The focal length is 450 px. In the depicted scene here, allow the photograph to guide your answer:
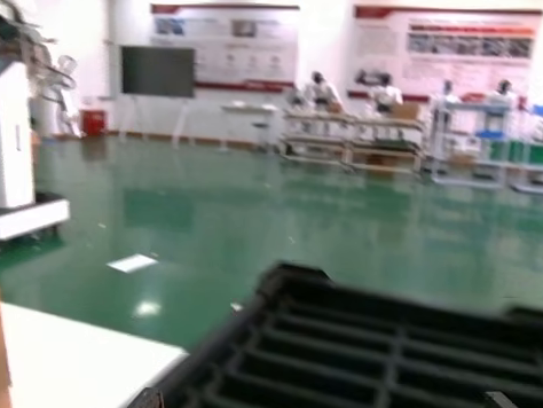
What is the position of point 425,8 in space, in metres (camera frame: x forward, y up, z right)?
(6.605, 2.929, 2.309)

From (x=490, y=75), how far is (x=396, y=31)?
154.4cm

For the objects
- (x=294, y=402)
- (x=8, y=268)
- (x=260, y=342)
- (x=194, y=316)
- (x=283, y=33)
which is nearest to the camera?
(x=294, y=402)

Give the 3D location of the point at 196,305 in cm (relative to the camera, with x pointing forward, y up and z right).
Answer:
(240.2, -53.9, -39.6)

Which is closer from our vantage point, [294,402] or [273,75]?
[294,402]

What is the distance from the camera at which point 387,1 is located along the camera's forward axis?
6792 millimetres

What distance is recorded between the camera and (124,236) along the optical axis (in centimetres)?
339.3

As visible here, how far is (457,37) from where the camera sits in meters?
6.501

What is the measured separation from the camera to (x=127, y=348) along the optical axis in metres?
0.662

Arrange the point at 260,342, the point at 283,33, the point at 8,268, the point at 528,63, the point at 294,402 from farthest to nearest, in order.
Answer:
the point at 283,33 > the point at 528,63 > the point at 8,268 > the point at 260,342 > the point at 294,402

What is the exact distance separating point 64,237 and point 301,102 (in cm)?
455.5

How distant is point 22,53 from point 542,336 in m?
3.377

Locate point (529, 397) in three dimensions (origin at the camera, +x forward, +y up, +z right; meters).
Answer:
(0.372, -0.167, 0.223)

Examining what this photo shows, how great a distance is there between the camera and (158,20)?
26.331 ft

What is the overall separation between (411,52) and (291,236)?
14.939 feet

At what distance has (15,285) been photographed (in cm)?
253.7

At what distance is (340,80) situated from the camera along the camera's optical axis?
7213 mm

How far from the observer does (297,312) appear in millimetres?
522

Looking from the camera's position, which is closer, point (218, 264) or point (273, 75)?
point (218, 264)

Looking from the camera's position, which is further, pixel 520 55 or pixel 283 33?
pixel 283 33

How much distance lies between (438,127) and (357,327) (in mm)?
6504

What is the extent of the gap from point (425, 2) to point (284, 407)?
737.1 cm

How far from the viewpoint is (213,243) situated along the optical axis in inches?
131.70
